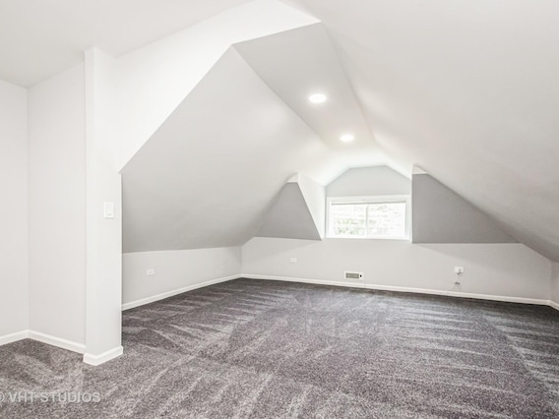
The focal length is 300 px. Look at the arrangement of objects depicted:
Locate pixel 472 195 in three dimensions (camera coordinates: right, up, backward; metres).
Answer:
(2.44, 0.18, -3.80)

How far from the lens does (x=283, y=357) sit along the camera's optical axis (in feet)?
8.67

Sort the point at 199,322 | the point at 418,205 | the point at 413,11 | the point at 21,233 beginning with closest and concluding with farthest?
the point at 413,11 < the point at 21,233 < the point at 199,322 < the point at 418,205

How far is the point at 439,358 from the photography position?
270 centimetres

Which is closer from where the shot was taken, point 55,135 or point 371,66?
point 371,66

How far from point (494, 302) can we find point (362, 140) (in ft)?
11.0

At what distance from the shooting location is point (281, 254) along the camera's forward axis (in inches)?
254

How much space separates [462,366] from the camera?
8.37 feet

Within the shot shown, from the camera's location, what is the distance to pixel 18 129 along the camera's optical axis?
2.93 metres

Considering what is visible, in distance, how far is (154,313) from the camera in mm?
3864

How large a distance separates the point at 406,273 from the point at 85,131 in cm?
528

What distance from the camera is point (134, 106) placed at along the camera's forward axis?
8.51 ft

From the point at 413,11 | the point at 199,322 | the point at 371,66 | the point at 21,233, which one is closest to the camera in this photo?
the point at 413,11

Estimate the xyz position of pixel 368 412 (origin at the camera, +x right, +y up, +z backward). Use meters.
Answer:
(0.56, -1.27, -1.89)

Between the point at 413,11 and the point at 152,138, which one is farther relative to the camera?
the point at 152,138

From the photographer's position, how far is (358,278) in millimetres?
5805

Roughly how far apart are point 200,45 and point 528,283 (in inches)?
226

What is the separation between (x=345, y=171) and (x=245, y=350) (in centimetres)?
450

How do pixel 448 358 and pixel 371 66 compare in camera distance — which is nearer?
pixel 371 66

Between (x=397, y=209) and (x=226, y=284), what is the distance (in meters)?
3.66

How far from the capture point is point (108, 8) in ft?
6.41

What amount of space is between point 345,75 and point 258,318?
9.60ft

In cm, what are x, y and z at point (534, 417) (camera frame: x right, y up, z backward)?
(158, -129, -187)
